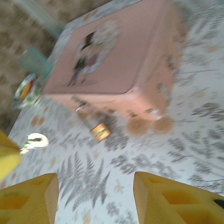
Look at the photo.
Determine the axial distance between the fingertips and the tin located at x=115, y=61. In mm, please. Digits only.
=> 203
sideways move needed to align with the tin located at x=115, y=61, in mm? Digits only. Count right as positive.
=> 33
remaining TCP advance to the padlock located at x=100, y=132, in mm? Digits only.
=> 205
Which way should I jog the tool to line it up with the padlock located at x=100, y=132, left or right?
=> right
